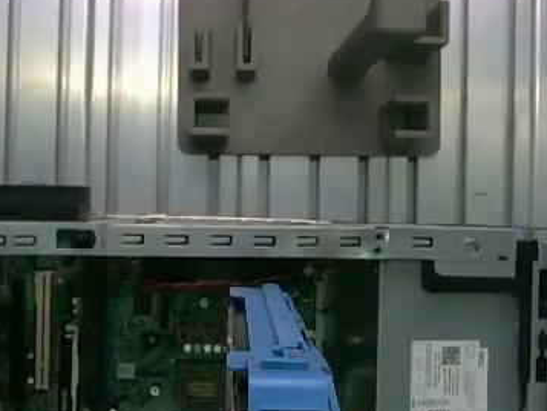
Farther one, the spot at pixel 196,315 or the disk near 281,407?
spot at pixel 196,315
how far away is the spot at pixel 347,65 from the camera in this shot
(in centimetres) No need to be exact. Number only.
44
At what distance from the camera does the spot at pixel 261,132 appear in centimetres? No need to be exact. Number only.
47
